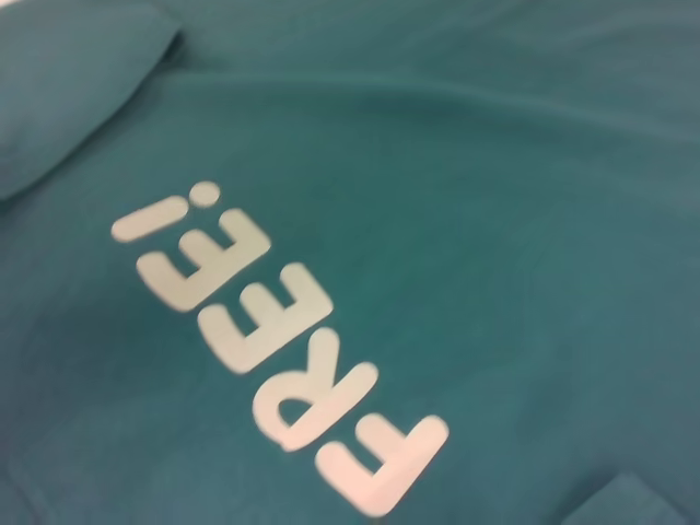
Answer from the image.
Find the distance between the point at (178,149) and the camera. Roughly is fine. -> 34 cm
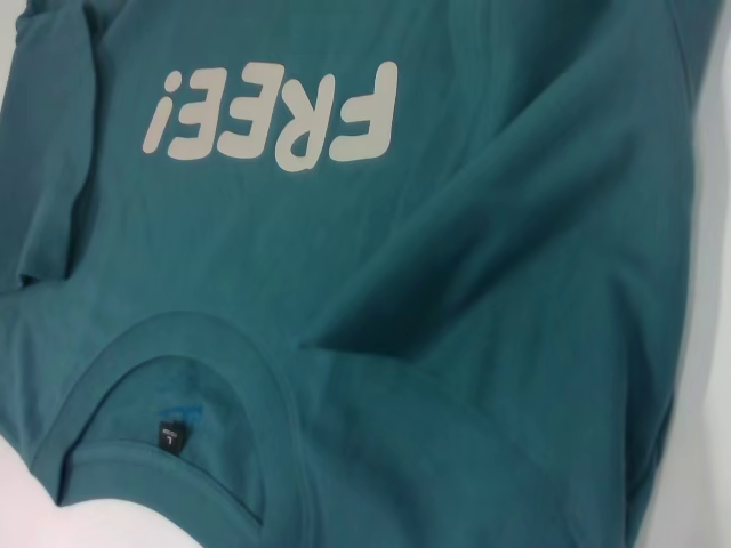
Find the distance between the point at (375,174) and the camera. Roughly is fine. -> 32 cm
